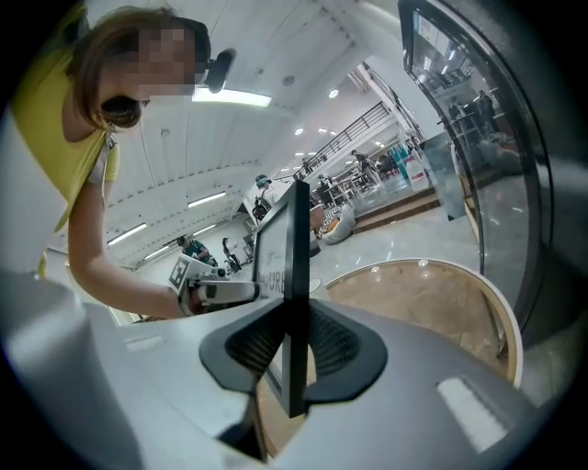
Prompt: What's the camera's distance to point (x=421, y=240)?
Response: 1.04 meters from the camera.

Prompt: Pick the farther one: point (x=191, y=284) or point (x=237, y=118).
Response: Point (x=237, y=118) is more distant.

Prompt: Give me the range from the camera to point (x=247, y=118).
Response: Around 2.17 meters.

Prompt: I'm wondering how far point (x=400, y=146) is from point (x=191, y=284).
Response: About 4.26 meters.

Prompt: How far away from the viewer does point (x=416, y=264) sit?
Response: Estimated at 0.34 meters.

